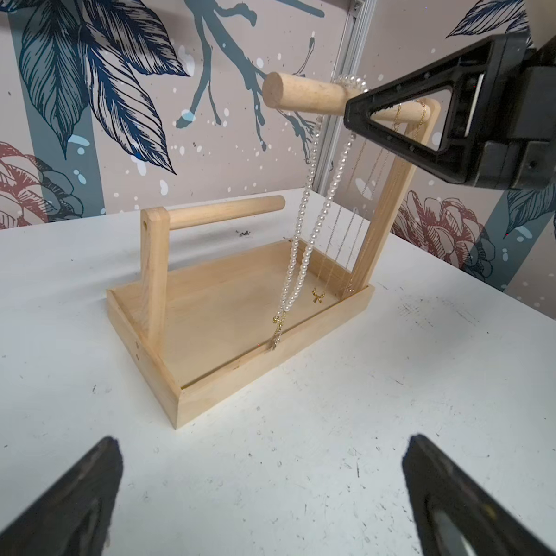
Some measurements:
fingertips past the wooden rod at pixel [293, 93] after moving the gripper 60 mm forward? Write 1 for yes and 0 for no.
0

Which is it for the wooden rod at pixel [293, 93] to reach the pale natural-wood jewelry display stand at pixel [191, 319]: farther from the camera, or closer to it?
Farther.

From the wooden rod at pixel [293, 93], which vertical direction in the image leads to the pale natural-wood jewelry display stand at pixel [191, 319]? Say up or down.
Down.

Would the gripper be moving toward the wooden rod at pixel [293, 93] if it shifted to the right? Write 1 for yes and 0 for no.
1

To reach the wooden rod at pixel [293, 93], which way would the pale natural-wood jewelry display stand at pixel [191, 319] need to slide across the image, right or left?
Right.

